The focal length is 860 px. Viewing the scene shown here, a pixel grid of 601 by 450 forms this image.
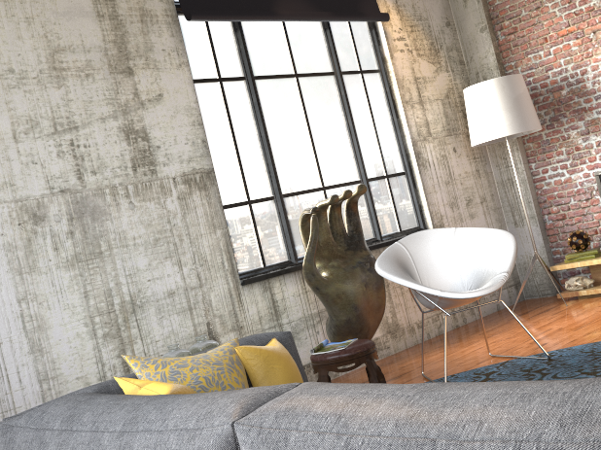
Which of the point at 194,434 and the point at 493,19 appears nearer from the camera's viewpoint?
the point at 194,434

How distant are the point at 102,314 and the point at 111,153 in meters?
1.15

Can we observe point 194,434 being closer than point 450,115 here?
Yes

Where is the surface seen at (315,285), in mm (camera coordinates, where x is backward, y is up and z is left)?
(-6487, -450, -111)

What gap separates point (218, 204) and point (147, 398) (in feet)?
13.6

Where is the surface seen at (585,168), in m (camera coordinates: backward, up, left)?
(-8.68, 0.57, -2.84)

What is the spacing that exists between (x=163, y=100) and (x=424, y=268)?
232 centimetres

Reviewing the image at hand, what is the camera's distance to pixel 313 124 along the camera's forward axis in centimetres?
769

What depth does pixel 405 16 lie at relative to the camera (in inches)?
344

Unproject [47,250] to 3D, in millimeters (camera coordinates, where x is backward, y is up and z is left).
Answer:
(-5605, -165, 1660)

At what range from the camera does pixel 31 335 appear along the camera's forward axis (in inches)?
214

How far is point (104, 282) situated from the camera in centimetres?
585

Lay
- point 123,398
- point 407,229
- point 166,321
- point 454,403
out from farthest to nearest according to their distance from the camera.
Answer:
point 407,229
point 166,321
point 123,398
point 454,403

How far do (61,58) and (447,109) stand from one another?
4.39 meters

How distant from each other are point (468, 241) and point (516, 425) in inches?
196

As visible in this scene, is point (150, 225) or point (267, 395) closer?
point (267, 395)

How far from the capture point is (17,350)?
17.6 ft

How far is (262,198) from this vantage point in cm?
710

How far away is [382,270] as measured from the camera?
5969 millimetres

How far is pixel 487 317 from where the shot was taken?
8.62 metres

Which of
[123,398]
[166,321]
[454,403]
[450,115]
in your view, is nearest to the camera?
[454,403]

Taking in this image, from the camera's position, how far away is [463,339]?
7.60 meters

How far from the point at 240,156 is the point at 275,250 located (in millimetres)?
821
